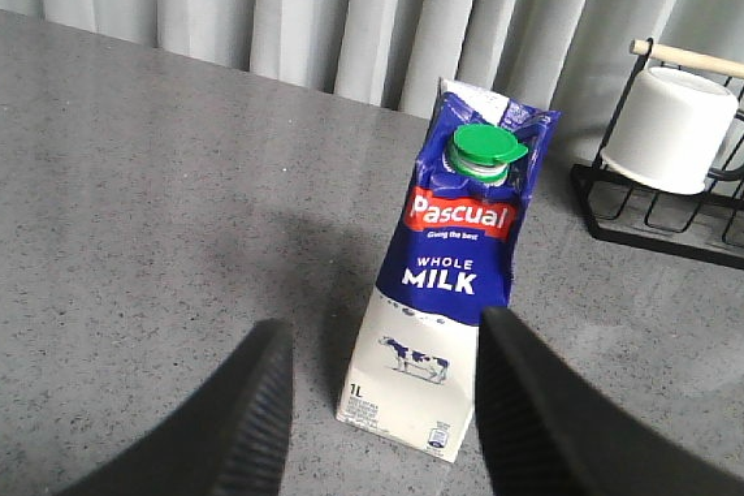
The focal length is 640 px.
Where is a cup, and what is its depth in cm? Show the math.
Pixel: (678, 112)
Endpoints: (663, 191), (713, 82)
Apparent size = sqrt((713 - 663)**2 + (191 - 82)**2) = 120 px
Physical size ~ 10.1 cm
Distance = focal length * physical size / apparent size = 640 * 10.1 / 120 = 53.9 cm
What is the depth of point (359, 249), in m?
0.523
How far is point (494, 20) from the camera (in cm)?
68.9
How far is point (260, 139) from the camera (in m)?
0.637
